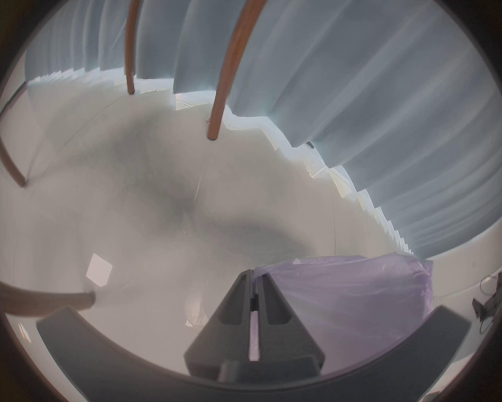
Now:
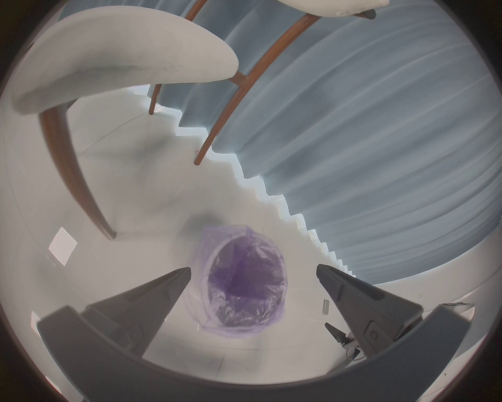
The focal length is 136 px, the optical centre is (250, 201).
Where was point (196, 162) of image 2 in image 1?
[211, 137]
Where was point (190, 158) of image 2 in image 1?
[200, 132]
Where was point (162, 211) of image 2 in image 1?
[164, 232]
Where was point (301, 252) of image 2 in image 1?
[373, 240]
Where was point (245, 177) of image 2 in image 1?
[293, 145]
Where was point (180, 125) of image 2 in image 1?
[175, 92]
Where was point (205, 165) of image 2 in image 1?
[225, 139]
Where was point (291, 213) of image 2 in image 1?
[357, 189]
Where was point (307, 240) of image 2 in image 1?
[374, 222]
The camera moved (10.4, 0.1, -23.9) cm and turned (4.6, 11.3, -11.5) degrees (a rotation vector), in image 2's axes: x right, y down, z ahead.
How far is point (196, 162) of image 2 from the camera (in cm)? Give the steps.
Same point in image 1: (211, 137)
Lens distortion: too large to triangulate
Depth ≈ 53.9 cm
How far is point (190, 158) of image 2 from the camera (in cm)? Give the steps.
Same point in image 1: (200, 132)
Lens distortion: too large to triangulate
Depth ≈ 55.3 cm
